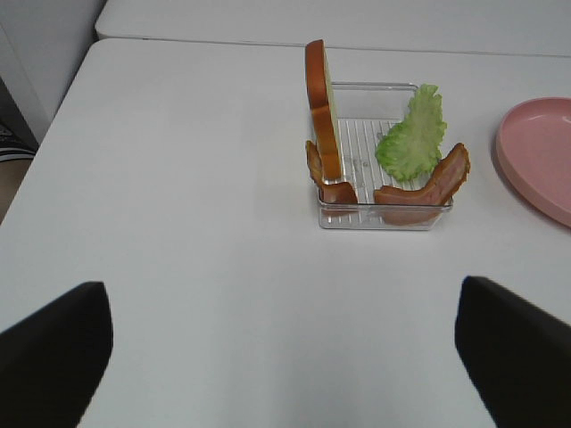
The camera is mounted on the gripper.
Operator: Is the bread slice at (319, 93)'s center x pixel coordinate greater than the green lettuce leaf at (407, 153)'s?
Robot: no
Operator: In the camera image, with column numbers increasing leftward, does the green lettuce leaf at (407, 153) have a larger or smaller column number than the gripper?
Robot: smaller
